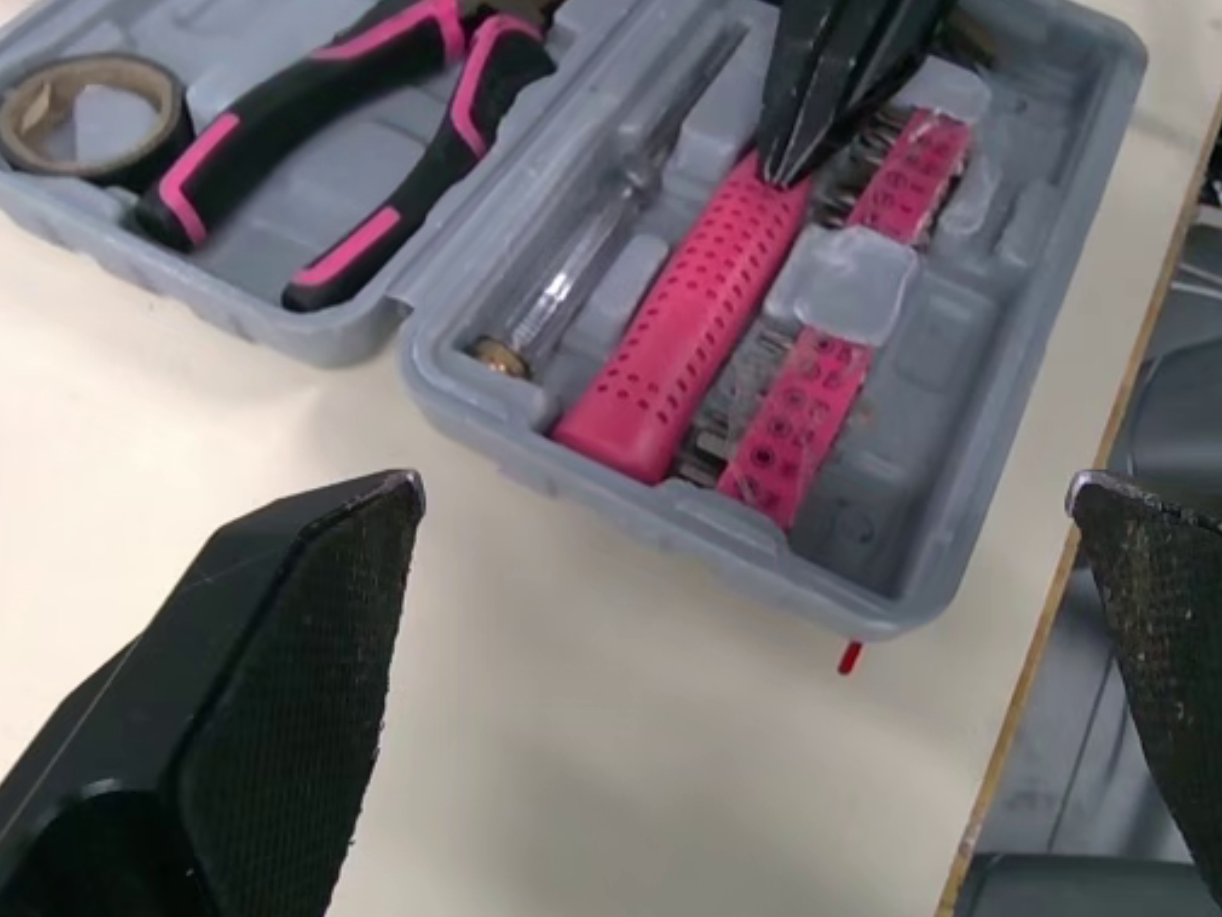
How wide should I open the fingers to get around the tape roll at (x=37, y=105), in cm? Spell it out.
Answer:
four centimetres
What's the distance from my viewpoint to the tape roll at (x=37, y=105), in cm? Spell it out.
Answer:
twenty-two centimetres
